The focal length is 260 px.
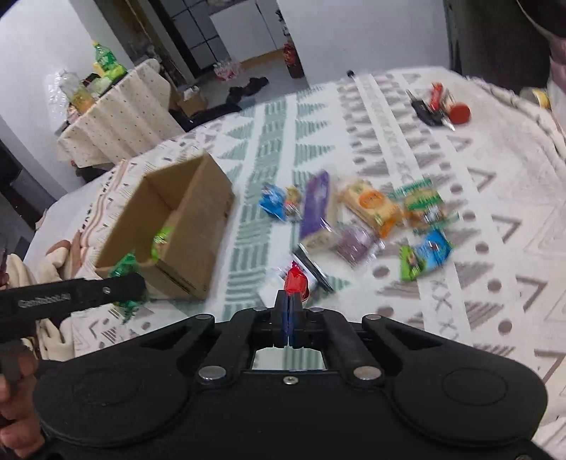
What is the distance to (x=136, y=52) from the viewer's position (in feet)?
7.217

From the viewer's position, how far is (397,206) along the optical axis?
0.289 meters

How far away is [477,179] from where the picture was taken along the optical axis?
0.965ft

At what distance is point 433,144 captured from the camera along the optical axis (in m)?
0.359

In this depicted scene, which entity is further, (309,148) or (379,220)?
(309,148)

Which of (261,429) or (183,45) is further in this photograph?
(183,45)

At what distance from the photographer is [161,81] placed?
92.0 centimetres

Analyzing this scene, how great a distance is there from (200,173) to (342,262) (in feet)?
0.746

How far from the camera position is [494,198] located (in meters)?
0.267

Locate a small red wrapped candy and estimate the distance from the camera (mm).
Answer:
(295, 281), 142 mm

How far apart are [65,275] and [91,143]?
0.579 meters

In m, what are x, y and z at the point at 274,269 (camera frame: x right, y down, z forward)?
(-0.020, 0.047, 0.329)

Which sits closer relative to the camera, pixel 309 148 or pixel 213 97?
pixel 309 148

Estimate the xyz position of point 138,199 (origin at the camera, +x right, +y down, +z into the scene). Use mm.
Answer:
(-270, -57, 411)

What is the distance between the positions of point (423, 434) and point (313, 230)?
278 millimetres

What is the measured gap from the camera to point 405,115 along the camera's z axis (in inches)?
16.75

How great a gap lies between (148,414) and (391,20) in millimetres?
1700

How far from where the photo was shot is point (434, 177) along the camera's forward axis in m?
0.324
